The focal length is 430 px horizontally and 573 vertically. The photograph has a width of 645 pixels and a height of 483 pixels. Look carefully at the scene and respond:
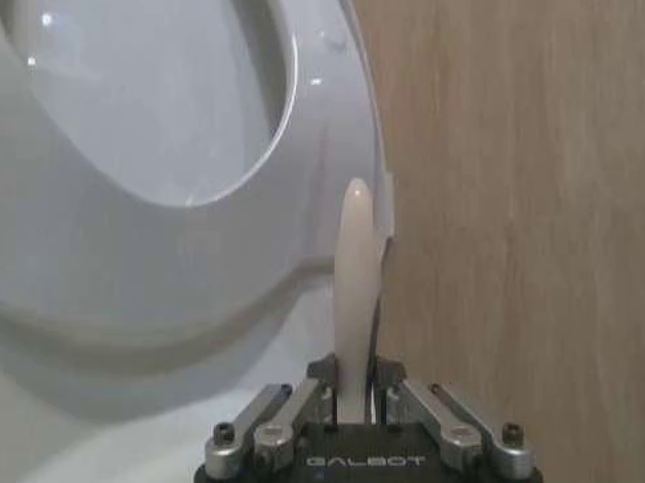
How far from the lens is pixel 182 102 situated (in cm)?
36.7

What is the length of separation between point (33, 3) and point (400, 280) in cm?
62.1

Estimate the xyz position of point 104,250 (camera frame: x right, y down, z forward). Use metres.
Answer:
(-0.120, 0.004, 0.241)

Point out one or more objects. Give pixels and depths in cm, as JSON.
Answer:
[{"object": "handle", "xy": [356, 264], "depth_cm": 18.2}]

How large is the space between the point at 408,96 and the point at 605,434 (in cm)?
50.2

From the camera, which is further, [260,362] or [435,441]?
[260,362]

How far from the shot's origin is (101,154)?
12.49 inches

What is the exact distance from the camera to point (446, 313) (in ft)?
2.381

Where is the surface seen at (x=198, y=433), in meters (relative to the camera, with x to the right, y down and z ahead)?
(-0.079, 0.092, 0.278)

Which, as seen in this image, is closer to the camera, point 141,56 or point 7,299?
point 7,299

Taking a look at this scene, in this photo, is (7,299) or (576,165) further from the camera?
(576,165)

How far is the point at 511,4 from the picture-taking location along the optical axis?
0.640m

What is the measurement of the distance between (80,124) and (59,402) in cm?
15.0

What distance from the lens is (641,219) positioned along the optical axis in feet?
1.690

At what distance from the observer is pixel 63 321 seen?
9.33 inches

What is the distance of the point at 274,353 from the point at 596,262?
1.519 feet

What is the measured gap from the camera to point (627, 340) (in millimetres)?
528

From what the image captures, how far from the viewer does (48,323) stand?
0.772 ft
